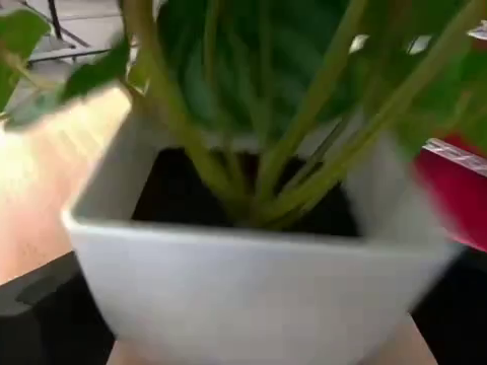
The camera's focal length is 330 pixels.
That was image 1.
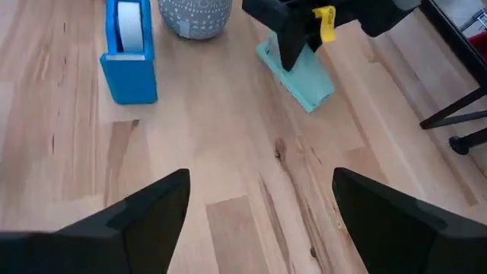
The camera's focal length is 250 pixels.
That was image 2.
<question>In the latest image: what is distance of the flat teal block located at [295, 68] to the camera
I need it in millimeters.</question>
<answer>Maybe 324 mm.</answer>
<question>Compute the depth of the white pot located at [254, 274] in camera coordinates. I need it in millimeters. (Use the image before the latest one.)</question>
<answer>Roughly 64 mm.</answer>
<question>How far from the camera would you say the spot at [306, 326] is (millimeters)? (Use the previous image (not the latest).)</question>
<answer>74 mm or so.</answer>
